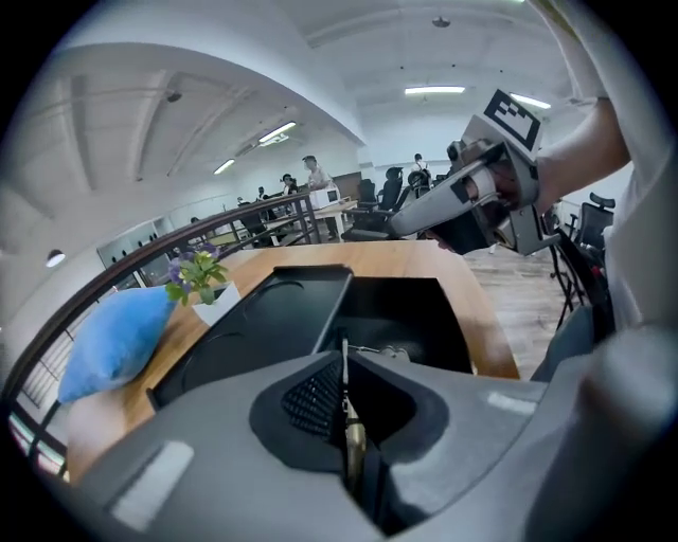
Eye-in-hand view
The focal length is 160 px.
Checking: how far is the container at (408, 319) from my camera right now, in centimetres? Roughly is fine. Leave out the unit.

22

Tell me the distance from the viewpoint to pixel (475, 168). I need it in centimetres. Roughly is fine. Leave out the unit.

9

Seen from the camera, which is farther off, pixel (370, 302) or pixel (263, 156)?

pixel (263, 156)

Work out how far pixel (440, 236) is from the camera's viewpoint. I need it in centimetres. Roughly is fine. Leave out the unit.

16

camera distance: pixel (410, 244) less than pixel (470, 160)?

No.

I need to know: is pixel (431, 212) over 6 cm from the camera?

Yes.

